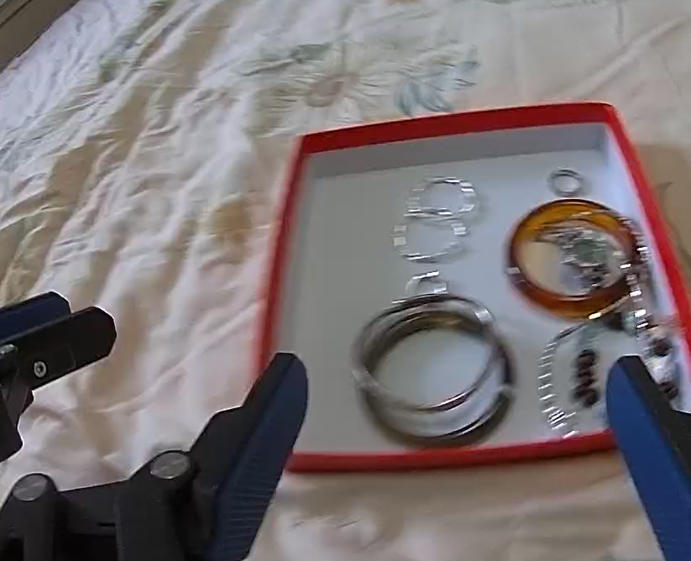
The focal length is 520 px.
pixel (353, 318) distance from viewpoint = 11.5 inches
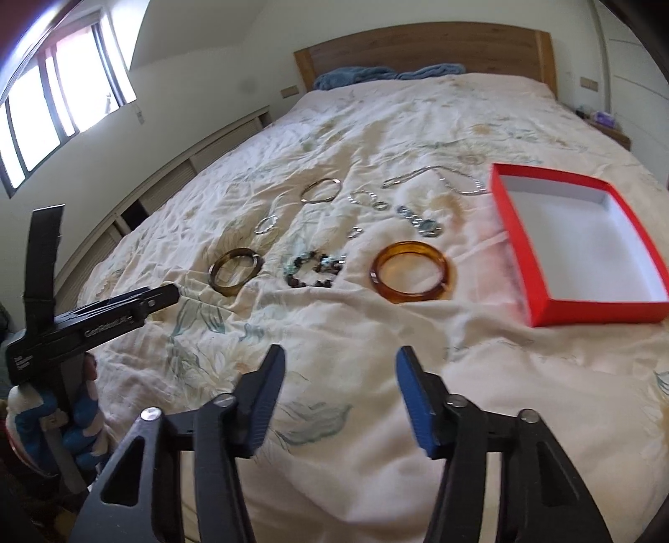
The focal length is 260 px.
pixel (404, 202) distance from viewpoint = 12.9 inches
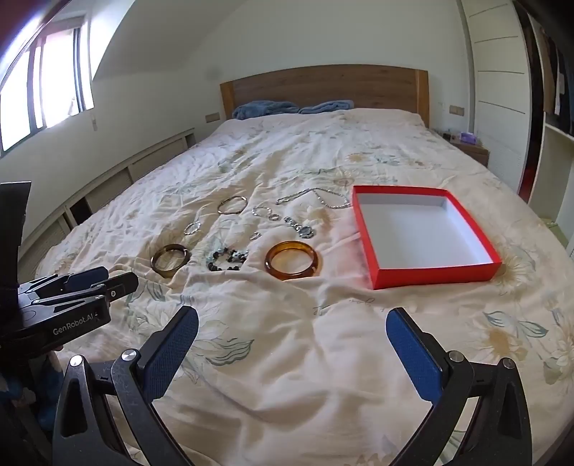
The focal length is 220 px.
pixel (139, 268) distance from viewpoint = 12.2 inches
